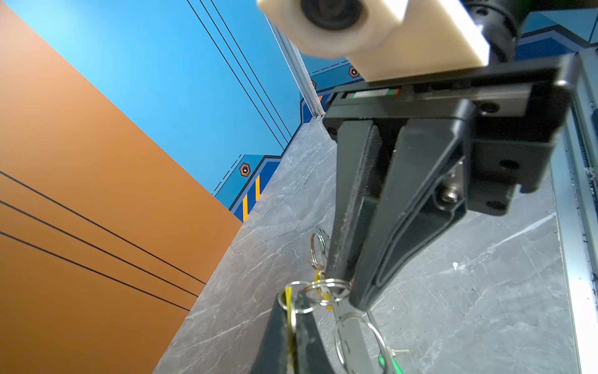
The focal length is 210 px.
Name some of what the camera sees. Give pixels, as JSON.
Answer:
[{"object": "keyring", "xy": [354, 334]}]

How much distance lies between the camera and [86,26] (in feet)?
1.37

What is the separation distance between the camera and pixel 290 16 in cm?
6.1

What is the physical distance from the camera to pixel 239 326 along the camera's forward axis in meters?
0.49

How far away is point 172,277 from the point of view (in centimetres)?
56.3

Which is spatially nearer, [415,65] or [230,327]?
[415,65]

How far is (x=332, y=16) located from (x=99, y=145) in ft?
1.84

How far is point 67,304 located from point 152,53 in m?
0.54

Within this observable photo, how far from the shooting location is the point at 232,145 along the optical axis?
68.7 cm

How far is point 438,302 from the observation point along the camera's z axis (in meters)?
0.35

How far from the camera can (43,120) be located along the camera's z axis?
0.38m

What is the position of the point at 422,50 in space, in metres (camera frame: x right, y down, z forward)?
(0.052, -0.050, 0.084)

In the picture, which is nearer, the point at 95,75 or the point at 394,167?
the point at 394,167

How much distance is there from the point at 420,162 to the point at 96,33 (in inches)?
24.89

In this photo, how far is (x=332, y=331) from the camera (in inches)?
15.52

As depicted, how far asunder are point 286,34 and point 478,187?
0.11 meters

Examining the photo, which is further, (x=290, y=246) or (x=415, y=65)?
(x=290, y=246)

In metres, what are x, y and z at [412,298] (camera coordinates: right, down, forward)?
(0.212, 0.189, 0.367)
